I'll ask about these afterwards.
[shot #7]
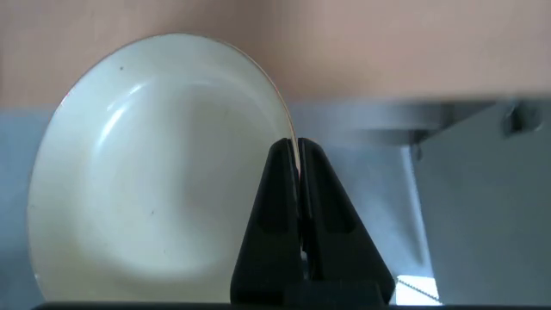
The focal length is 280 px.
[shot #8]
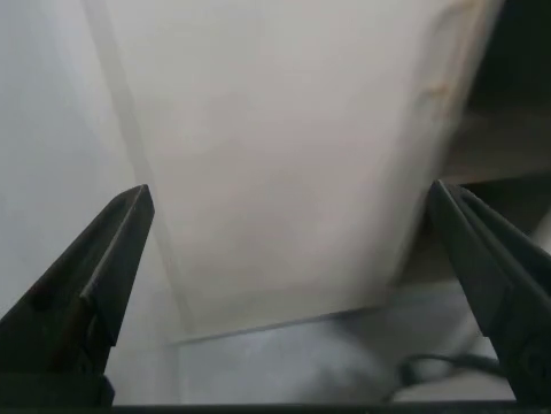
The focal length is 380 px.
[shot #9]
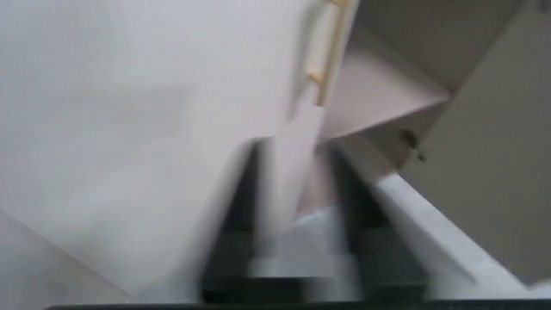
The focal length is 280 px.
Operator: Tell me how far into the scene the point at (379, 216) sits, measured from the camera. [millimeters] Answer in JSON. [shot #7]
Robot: {"estimate_mm": 819}
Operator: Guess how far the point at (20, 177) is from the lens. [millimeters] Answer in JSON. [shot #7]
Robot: {"estimate_mm": 587}
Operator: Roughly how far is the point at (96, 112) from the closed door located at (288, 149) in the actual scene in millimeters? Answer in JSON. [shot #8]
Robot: {"estimate_mm": 203}
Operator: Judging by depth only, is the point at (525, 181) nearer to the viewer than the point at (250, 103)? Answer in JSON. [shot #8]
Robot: {"estimate": false}
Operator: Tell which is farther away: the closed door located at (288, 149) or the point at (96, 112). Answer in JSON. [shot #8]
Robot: {"estimate": "closed door located at (288, 149)"}
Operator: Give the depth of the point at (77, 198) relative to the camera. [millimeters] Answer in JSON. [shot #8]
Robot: {"estimate_mm": 304}
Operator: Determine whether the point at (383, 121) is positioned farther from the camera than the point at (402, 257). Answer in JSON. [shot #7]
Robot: {"estimate": false}
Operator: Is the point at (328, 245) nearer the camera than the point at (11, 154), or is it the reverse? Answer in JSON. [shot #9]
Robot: {"estimate": "point at (11, 154)"}
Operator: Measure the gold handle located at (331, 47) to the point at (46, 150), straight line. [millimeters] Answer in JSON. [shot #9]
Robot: {"estimate_mm": 250}
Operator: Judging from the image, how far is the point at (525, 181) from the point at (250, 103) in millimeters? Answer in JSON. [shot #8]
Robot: {"estimate_mm": 490}
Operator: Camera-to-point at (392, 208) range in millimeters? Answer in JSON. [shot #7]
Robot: {"estimate_mm": 808}
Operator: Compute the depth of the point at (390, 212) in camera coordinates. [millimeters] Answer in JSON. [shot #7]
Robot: {"estimate_mm": 811}
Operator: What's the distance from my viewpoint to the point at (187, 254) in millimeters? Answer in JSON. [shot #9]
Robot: {"estimate_mm": 530}
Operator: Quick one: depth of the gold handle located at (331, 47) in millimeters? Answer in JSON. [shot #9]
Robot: {"estimate_mm": 259}
